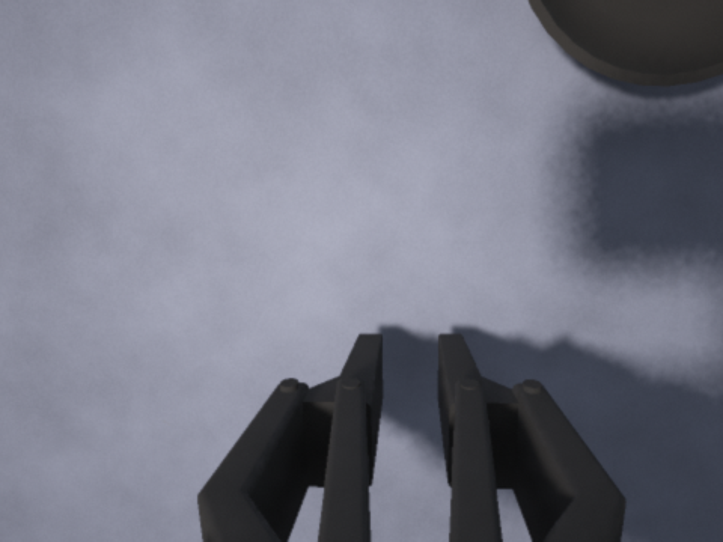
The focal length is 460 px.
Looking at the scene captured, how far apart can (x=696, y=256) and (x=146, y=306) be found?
0.639 feet

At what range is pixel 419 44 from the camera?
143mm

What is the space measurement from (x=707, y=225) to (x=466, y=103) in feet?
0.29

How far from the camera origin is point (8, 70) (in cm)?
16.6

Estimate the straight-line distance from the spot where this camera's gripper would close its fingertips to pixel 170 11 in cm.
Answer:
13.9

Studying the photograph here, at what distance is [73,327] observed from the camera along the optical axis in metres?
0.18

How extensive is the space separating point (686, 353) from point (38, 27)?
0.24 m

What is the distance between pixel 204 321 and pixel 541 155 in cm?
13.3

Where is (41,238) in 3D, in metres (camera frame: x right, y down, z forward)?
(-0.115, -0.012, 0.178)

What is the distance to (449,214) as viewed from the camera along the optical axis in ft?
0.50

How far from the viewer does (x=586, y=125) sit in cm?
14.0

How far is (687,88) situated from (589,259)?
60 millimetres

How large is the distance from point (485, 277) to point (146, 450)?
5.93 inches

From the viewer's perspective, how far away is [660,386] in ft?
0.51

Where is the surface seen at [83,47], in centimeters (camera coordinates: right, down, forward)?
(-9.1, -7.4, 16.1)

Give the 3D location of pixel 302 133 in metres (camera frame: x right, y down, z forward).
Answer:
(-0.019, -0.046, 0.155)

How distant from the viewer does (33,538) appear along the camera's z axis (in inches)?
8.29

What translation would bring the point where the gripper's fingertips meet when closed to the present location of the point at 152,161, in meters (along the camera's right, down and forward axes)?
(-0.088, -0.070, 0.013)

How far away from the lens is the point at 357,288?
0.16 m

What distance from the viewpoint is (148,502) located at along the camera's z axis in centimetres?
19.8
